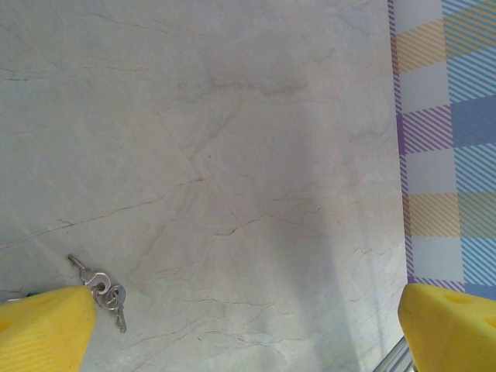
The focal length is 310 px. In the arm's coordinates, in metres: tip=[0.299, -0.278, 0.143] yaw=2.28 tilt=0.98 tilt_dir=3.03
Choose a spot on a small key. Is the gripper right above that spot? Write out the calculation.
Small key: pixel (94, 279)
Spot straight below the gripper: (88, 269)
Gap right in the image ≈ 0.003 m
Gap up in the image ≈ -0.005 m
Image right, in the arm's axes = (cos(yaw), sin(yaw)) = (cos(2.28), sin(2.28)) = (-0.651, 0.759)
Image up, in the arm's axes = (-sin(yaw), cos(yaw)) = (-0.759, -0.651)
Move = gap right · image right + gap up · image up = 0.003 · (-0.651, 0.759) + (-0.005) · (-0.759, -0.651) = (0.002, 0.006) m
Goal = tip + move = (0.299, -0.278) + (0.002, 0.006) = (0.301, -0.272) m
Length of the move = √(0.002² + 0.006²) = 0.006 m
Lined up (within 0.02 m)? 0.006 < 0.02, so yes
